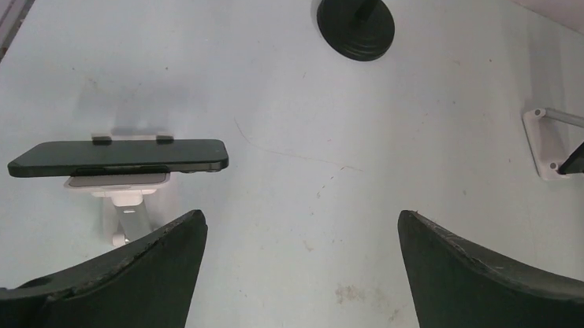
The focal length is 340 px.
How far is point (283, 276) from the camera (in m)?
0.358
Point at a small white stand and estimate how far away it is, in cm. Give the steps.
Pixel: (551, 152)
Edges: (544, 179), (562, 112)
Size in the image = √((562 - 544)² + (179 - 112)²) = 69 px
Real size ≈ 10.3 cm
Distance from the camera = focal length · real size / size in the image = 340 · 10.3 / 69 = 50.8 cm
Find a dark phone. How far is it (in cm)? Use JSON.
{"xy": [71, 159], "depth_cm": 24.2}
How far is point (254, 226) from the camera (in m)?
0.362
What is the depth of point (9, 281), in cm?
28.8
